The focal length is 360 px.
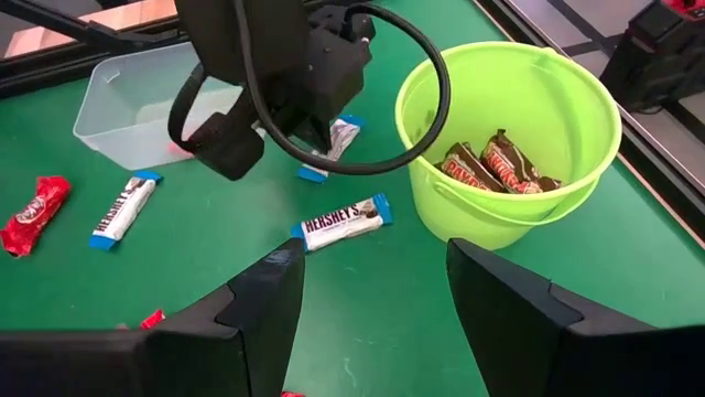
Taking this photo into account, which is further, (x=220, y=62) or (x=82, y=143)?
(x=82, y=143)

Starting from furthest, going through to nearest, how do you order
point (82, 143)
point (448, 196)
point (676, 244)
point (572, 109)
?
point (82, 143), point (676, 244), point (572, 109), point (448, 196)

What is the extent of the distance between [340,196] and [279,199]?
6.3 centimetres

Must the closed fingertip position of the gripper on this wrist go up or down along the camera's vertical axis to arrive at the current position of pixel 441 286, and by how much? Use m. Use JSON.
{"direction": "down", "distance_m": 0.056}

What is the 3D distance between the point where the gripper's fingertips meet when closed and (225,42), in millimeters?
131

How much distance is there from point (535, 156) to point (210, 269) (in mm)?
309

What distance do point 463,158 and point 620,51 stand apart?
1.411 m

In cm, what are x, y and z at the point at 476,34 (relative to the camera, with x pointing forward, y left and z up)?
(47.1, -16.6, 21.5)

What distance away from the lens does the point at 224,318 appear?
60mm

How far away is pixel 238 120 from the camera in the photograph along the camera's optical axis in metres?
0.258

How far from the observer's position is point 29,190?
40.4cm

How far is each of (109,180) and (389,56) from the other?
0.367m

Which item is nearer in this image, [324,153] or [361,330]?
[361,330]

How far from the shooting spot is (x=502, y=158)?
31.3cm

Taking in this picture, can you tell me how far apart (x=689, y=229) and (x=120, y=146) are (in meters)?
0.535

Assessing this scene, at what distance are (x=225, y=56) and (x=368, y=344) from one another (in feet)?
0.738

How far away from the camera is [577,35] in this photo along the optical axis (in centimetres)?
173.4

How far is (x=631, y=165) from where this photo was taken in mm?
343

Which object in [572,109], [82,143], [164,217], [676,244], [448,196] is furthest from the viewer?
[82,143]

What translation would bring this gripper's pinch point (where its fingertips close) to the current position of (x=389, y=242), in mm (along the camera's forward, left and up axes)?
(216, -24, -22)

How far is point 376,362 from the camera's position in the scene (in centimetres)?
27.2

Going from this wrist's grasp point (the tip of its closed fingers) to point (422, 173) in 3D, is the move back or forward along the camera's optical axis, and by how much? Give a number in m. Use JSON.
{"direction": "forward", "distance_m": 0.132}

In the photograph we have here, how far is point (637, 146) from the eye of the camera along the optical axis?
33.4 centimetres

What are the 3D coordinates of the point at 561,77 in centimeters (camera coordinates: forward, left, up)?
(27.0, -16.0, 9.1)

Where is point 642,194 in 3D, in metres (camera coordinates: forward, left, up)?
(0.324, -0.267, 0.003)

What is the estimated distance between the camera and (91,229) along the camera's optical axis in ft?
1.197

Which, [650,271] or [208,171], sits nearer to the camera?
[650,271]
